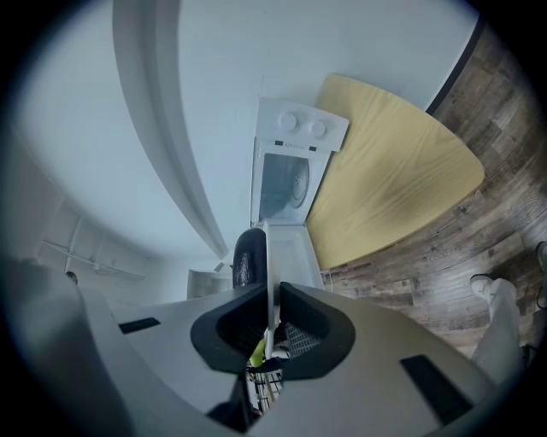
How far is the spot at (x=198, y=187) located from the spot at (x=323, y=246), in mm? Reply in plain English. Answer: Going straight from the spot at (x=198, y=187) to the spot at (x=323, y=246) covers 913 millimeters.
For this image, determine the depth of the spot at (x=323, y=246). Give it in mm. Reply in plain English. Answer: The range from the camera to the spot at (x=323, y=246) is 463 millimeters.
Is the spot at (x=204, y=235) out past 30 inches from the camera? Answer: yes
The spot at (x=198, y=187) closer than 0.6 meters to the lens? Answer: no
